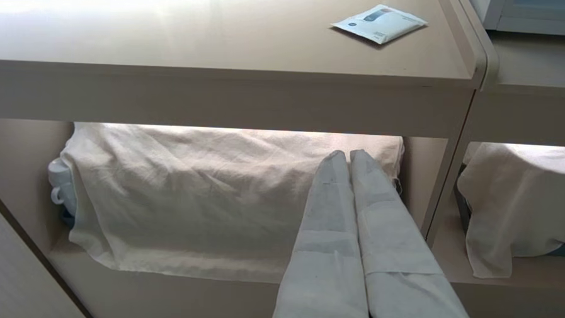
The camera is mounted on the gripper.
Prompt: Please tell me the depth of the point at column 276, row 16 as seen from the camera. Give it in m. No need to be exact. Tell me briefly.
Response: It's about 0.68 meters away.

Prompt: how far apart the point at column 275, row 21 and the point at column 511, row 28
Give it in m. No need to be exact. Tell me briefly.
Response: Just about 0.36 meters.

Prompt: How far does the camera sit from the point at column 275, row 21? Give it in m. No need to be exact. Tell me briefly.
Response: The depth is 0.67 meters.

